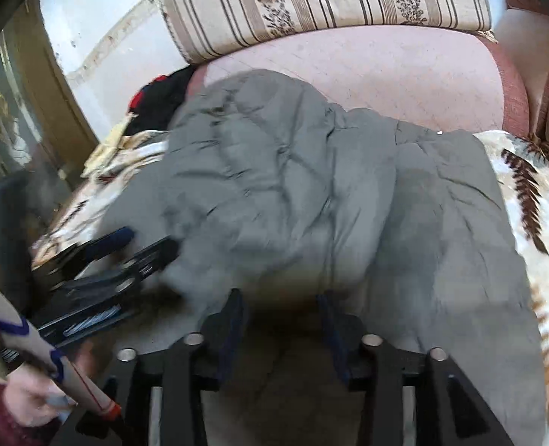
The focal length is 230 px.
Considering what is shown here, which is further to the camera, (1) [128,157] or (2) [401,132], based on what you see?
(1) [128,157]

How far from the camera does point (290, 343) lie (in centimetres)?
13.3

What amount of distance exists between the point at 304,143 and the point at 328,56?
1.006ft

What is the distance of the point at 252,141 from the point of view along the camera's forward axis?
16.7 cm

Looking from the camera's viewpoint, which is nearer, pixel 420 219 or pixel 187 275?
pixel 420 219

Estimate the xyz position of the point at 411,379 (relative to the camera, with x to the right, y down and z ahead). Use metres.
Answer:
(0.048, 0.054, 0.057)

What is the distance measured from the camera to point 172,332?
164 millimetres

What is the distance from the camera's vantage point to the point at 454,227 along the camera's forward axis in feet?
0.42

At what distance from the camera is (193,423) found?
0.04 m

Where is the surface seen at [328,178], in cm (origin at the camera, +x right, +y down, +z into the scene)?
(3.5, -3.0, 14.9)

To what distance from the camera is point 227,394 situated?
120mm

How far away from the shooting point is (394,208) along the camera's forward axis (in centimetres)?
13.3

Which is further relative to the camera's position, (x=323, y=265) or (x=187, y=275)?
(x=187, y=275)

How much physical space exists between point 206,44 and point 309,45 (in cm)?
24.0

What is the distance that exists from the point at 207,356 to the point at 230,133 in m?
0.15

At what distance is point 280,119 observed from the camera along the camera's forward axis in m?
0.18

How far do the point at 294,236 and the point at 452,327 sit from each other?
0.12 meters

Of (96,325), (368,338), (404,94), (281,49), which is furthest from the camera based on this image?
(281,49)

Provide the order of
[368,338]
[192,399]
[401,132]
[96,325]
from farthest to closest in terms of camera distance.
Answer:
[401,132] > [96,325] > [368,338] > [192,399]

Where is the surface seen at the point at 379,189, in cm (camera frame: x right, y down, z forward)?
(6.6, -2.2, 13.5)

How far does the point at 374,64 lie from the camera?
30.8cm

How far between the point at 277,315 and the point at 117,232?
0.599 feet

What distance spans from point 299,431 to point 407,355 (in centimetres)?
8.4
